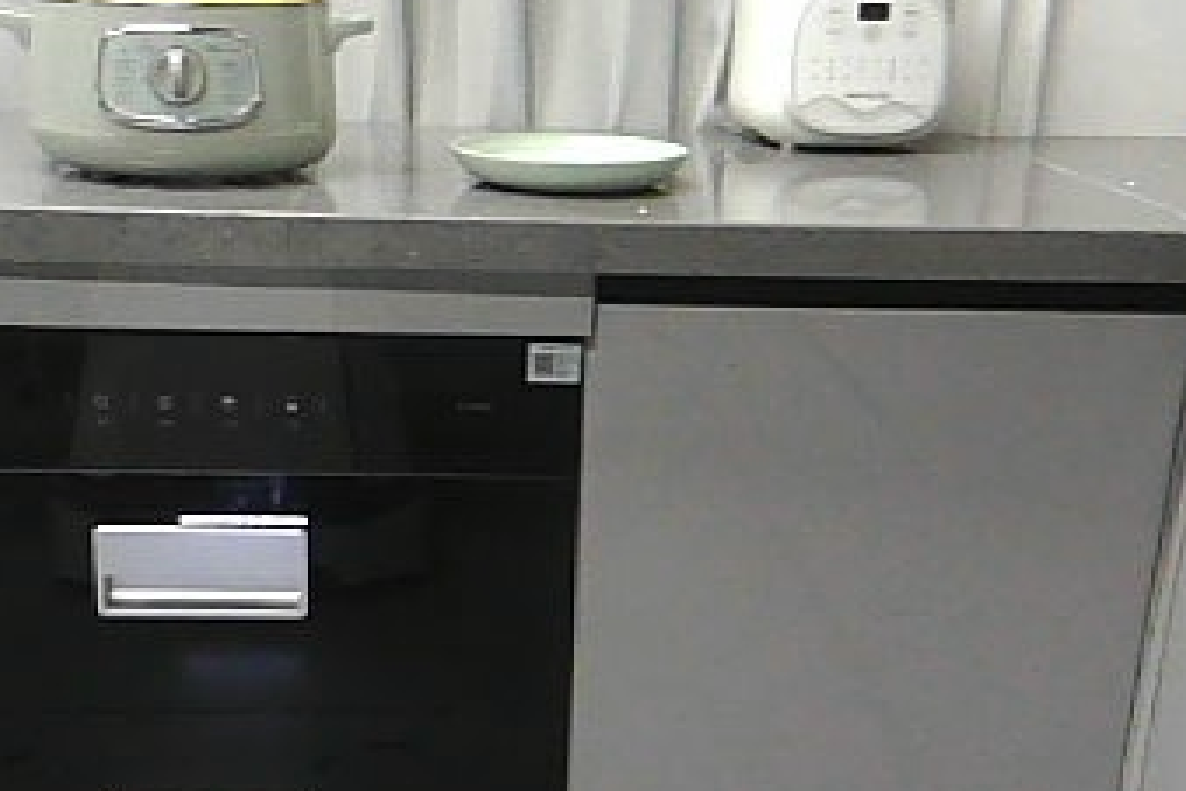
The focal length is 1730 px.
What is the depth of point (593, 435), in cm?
132.1
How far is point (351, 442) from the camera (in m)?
1.316
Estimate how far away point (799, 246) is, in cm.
126.7
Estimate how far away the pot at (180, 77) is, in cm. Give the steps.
Real size ≈ 12.6 cm
Edges: (180, 1), (180, 176)
Size in the image = 176 - 1 = 175 px
Distance = focal length * real size / size in the image = 1730 * 12.6 / 175 = 124.6 cm
